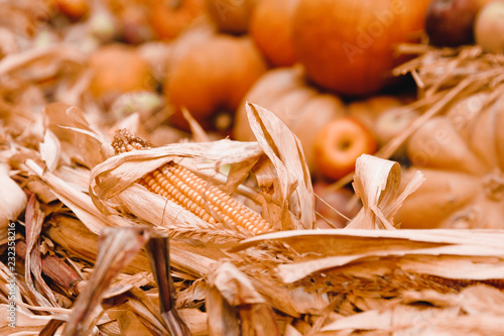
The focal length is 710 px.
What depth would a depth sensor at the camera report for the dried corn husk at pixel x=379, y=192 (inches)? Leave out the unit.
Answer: 23.2
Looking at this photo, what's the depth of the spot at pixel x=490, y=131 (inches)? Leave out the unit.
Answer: 37.1
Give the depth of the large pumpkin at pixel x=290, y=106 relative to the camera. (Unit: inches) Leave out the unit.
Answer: 47.9
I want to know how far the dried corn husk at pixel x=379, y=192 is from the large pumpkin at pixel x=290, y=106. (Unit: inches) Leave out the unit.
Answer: 25.2
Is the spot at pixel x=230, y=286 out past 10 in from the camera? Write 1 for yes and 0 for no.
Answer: 1
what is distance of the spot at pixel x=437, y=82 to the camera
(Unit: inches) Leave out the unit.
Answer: 39.9
